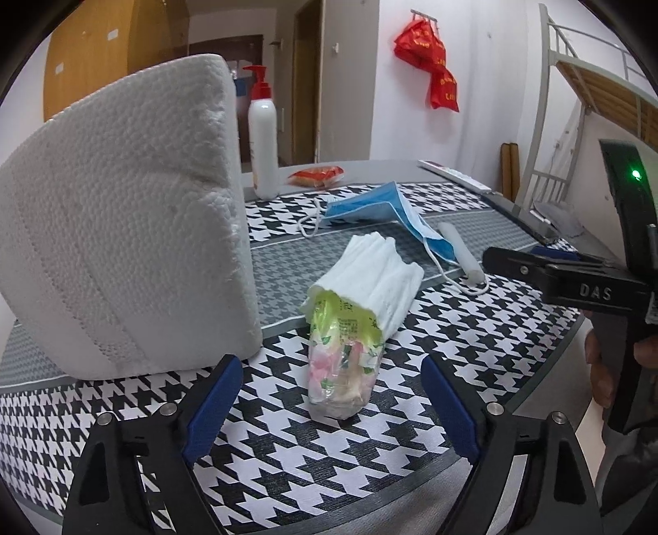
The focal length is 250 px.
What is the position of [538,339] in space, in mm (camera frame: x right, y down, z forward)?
(182, 47, 164)

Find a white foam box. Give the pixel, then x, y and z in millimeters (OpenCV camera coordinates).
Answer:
[123, 231], at (-82, -22, 74)

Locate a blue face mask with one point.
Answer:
(382,209)

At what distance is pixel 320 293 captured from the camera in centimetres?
14.5

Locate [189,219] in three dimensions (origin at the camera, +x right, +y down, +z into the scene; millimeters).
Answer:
(-54, -26, 84)

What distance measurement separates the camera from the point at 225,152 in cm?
8.0

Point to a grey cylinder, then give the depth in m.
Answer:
(460, 251), 0.238 m

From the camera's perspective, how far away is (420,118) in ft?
4.026

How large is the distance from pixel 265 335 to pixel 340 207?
0.174 metres

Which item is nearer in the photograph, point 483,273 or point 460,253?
point 483,273

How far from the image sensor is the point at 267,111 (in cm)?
26.5

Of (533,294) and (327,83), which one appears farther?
(327,83)

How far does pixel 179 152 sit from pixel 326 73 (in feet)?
6.785

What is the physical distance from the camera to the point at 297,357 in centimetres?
15.7

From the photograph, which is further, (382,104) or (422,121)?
(422,121)

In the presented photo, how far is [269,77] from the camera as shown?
2.599 metres

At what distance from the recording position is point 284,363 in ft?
0.504

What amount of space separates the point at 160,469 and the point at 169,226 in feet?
0.274

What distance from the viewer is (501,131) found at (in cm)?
148.1

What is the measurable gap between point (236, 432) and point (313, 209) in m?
0.274
